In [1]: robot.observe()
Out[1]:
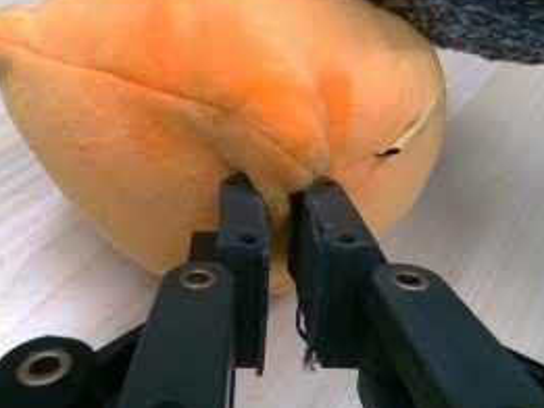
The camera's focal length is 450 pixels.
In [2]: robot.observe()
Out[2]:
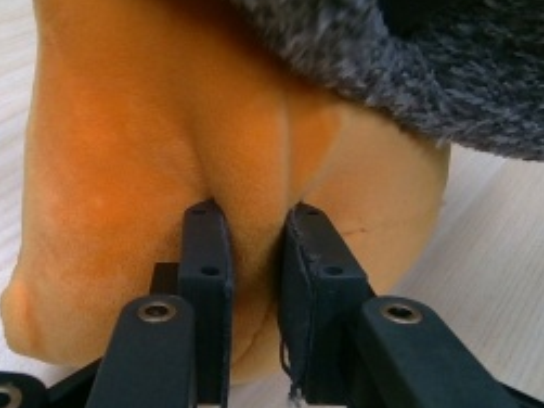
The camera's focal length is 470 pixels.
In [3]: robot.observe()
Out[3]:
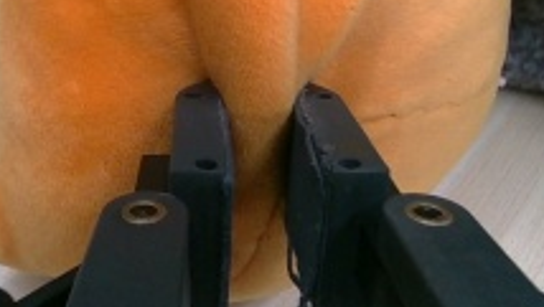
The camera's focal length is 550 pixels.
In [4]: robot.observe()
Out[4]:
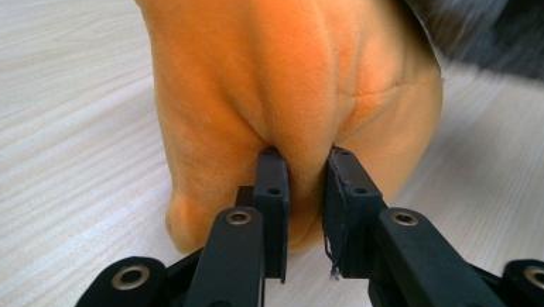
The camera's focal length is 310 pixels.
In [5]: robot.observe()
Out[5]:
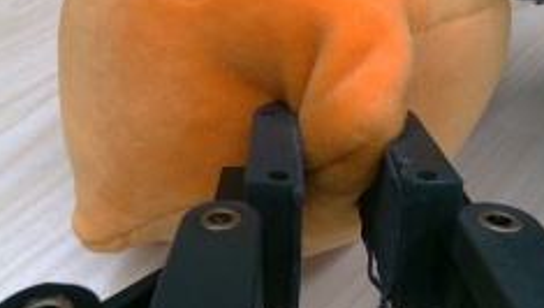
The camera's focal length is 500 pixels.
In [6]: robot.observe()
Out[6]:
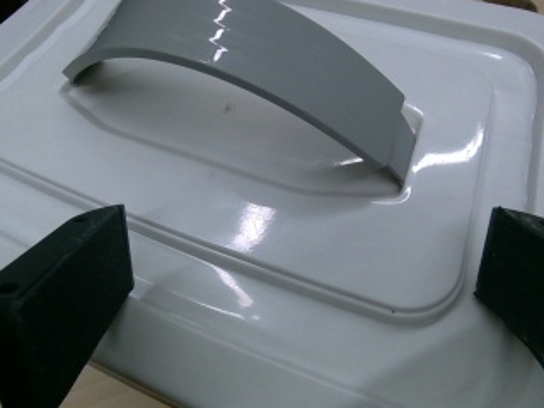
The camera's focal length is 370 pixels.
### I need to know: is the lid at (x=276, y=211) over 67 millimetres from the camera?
Yes.

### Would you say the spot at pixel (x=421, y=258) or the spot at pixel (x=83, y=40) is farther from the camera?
The spot at pixel (x=83, y=40).

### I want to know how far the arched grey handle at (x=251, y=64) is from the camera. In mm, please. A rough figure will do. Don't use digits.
Ninety-three millimetres.

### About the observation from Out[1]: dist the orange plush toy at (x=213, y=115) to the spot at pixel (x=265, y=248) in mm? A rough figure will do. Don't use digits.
Thirty millimetres.

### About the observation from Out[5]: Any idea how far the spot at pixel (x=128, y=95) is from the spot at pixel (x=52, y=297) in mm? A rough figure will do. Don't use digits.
Forty-nine millimetres.

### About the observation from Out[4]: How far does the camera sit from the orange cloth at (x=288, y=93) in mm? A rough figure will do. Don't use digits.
Eighty-six millimetres.

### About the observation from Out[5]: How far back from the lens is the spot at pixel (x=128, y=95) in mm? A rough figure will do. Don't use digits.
One hundred millimetres.

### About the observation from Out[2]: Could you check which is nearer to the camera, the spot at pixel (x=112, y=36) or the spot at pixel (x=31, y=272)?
The spot at pixel (x=112, y=36).

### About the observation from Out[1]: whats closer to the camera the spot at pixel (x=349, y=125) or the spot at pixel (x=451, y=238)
The spot at pixel (x=349, y=125).

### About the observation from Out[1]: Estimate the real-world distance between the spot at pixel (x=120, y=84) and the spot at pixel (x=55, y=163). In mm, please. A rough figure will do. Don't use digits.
Thirty-one millimetres.

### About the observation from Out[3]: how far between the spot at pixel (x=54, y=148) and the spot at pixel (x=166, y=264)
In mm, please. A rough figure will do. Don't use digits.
Forty-eight millimetres.

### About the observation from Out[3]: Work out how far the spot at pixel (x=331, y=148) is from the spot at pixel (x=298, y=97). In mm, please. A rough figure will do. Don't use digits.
Nineteen millimetres.

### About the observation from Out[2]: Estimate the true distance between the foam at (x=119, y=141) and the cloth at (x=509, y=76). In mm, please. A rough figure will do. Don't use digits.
Eighty-six millimetres.

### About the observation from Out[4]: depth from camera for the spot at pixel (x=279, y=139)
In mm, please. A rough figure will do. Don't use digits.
Ninety-three millimetres.

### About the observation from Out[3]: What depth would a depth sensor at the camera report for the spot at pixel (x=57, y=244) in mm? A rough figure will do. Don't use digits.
One hundred nine millimetres.

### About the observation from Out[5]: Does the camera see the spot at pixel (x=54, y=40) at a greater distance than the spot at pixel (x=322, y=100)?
Yes.

